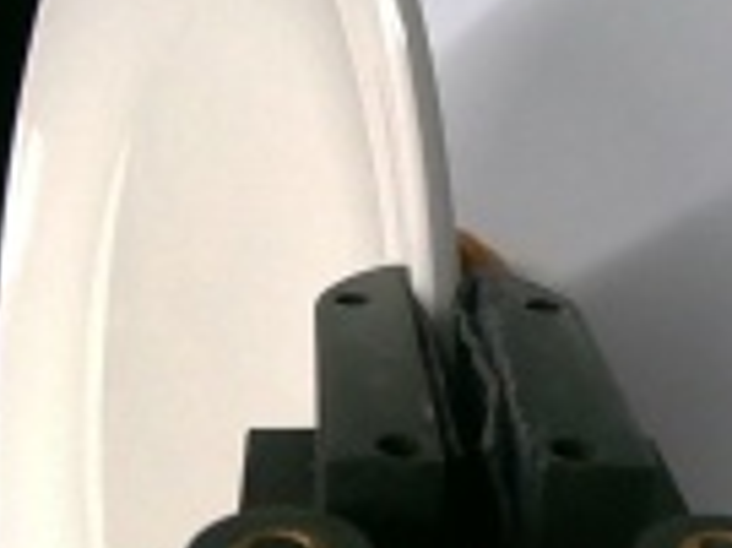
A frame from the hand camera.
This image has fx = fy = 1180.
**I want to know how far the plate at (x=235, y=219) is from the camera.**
208mm

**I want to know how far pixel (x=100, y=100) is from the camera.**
246mm

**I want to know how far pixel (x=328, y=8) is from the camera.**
178mm

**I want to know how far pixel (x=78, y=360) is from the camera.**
255mm

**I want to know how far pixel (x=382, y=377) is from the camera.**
89mm

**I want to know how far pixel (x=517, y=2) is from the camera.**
298mm

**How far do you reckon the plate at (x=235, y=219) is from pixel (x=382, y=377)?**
122mm

